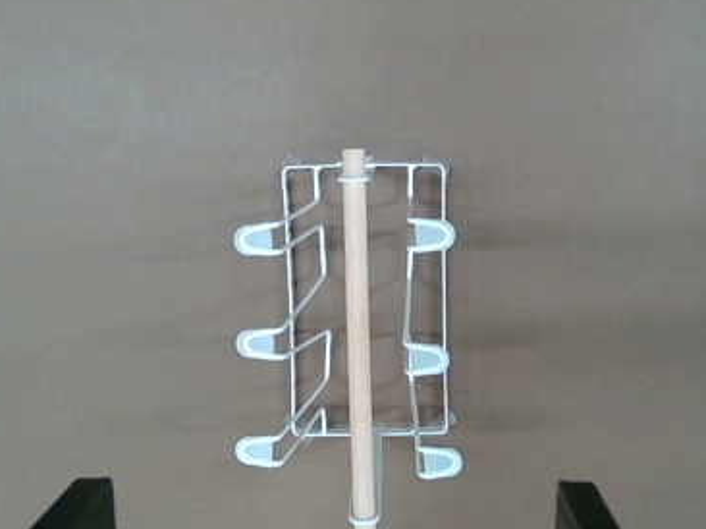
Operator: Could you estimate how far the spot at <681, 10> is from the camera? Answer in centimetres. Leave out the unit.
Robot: 57.7
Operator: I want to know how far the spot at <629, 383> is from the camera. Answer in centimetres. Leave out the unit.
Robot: 62.8
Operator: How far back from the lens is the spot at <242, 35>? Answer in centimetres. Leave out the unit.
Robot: 60.0
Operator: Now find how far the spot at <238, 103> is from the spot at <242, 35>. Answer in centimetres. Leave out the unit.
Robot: 5.4
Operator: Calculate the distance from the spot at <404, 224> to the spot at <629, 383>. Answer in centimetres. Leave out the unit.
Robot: 23.5
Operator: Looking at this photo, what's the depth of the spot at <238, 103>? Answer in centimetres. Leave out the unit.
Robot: 60.8
